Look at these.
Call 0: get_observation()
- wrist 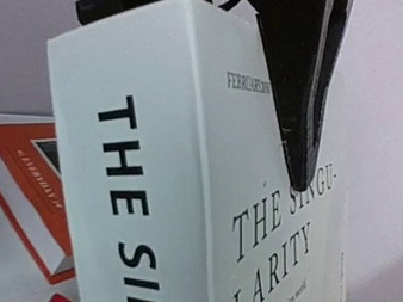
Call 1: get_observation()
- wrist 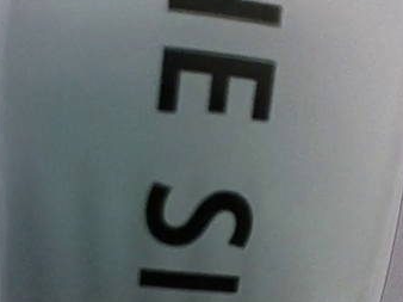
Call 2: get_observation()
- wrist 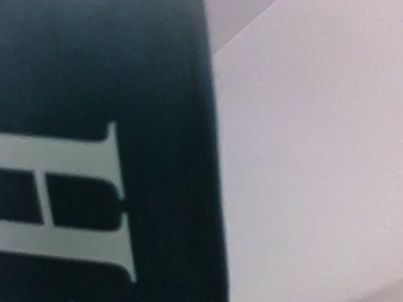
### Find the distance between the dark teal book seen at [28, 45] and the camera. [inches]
1.6

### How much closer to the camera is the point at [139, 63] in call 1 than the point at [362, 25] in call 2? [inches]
21.3

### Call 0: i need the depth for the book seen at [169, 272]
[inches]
3.3

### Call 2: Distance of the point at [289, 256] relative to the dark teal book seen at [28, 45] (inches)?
23.9

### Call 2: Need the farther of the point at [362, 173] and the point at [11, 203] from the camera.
point at [362, 173]

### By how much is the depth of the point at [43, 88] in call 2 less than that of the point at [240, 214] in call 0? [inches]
1.9

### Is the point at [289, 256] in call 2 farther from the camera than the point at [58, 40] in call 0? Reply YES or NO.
YES

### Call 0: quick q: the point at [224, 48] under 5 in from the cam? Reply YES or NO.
YES

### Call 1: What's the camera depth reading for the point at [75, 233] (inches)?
1.9

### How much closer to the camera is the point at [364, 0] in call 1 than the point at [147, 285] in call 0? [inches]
1.4

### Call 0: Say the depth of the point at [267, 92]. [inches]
4.3

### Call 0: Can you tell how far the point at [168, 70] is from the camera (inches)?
3.1

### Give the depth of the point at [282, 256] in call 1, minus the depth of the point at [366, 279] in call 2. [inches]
-19.9

